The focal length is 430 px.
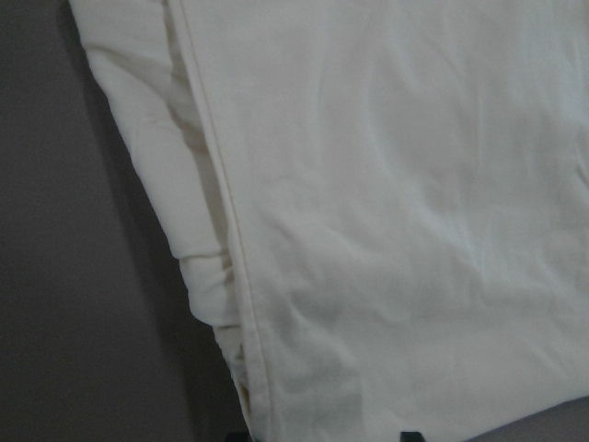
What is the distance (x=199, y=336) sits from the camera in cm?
16.9

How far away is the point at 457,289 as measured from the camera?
191mm

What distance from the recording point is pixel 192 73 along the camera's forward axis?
15.7 cm

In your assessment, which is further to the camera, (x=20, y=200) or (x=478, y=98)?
(x=478, y=98)

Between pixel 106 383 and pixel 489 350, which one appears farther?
pixel 489 350

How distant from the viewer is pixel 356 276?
172mm

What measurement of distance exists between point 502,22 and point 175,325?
0.663ft

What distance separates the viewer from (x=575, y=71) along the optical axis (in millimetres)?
214

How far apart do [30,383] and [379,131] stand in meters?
0.168

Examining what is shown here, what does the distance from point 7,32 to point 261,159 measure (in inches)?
4.01

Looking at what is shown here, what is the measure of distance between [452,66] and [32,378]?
0.706 feet

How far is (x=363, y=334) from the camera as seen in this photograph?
179 millimetres

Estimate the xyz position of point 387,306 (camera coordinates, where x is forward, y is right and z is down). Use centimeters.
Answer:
(18.0, 3.9, 3.5)

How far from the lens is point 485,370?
0.645 feet

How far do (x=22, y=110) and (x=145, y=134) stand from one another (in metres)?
0.047

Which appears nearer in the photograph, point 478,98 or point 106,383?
point 106,383

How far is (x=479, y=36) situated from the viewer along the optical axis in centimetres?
20.0

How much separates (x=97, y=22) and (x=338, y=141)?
99 mm

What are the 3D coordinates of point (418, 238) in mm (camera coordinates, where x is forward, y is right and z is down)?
(184, 53, 7)

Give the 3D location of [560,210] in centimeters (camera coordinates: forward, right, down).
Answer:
(21.3, 13.2, -0.7)

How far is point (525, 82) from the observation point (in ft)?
0.675
